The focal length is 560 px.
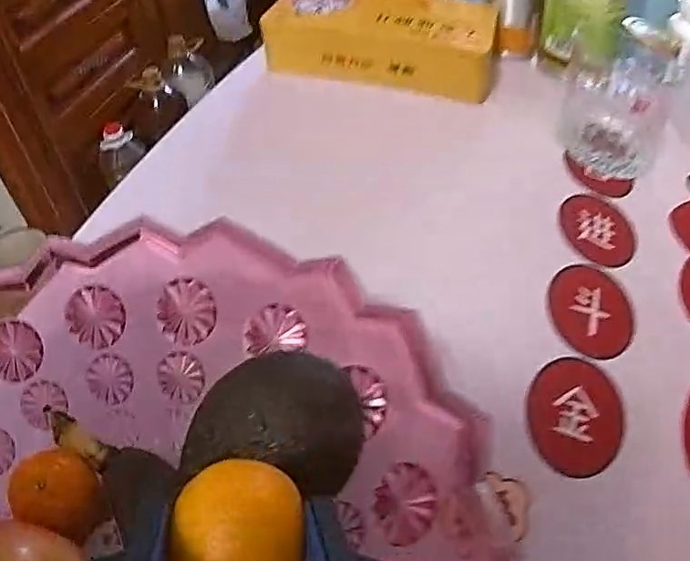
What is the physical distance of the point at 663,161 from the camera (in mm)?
383

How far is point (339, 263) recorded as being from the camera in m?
0.211

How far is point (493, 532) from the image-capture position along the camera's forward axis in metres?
0.149

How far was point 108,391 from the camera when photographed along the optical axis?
23.0 centimetres

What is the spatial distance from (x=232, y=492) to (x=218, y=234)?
0.449ft

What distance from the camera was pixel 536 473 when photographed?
231 mm

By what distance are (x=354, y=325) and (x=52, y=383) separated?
0.456 feet

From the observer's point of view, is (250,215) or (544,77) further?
(544,77)

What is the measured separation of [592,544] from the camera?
20.9 cm

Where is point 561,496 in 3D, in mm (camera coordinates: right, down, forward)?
(100, 91, 223)

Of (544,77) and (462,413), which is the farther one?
(544,77)

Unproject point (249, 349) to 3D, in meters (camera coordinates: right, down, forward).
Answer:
(-0.039, 0.029, 0.227)

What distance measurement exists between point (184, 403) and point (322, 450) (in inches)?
3.48

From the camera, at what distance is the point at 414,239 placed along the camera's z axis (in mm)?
317

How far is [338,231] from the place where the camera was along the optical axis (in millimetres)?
322

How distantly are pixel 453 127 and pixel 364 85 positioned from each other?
0.083 metres

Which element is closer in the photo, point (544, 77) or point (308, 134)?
point (308, 134)

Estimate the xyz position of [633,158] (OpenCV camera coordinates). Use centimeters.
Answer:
(20.9, -9.3, 35.8)

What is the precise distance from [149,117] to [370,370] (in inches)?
50.47

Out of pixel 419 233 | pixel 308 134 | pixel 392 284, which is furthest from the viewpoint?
pixel 308 134

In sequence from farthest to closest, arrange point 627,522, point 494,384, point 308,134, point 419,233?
1. point 308,134
2. point 419,233
3. point 494,384
4. point 627,522

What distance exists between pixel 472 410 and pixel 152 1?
4.862ft

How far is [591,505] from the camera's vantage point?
220 millimetres
